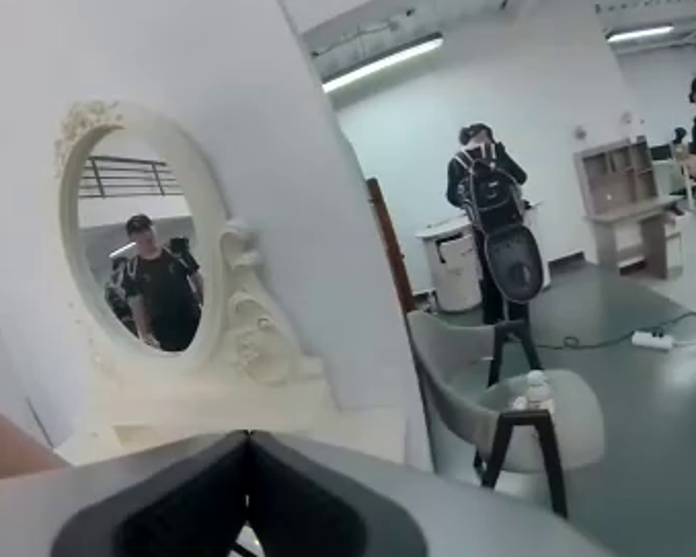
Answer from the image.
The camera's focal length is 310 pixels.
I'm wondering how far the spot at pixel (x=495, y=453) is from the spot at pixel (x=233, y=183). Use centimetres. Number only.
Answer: 84.8
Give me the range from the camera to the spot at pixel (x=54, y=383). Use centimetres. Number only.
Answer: 80.8
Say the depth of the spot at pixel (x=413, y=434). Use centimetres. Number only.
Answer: 65.3
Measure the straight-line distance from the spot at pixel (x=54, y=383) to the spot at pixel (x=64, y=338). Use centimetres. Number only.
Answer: 30.9
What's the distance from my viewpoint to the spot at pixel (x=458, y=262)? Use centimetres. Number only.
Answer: 275.8
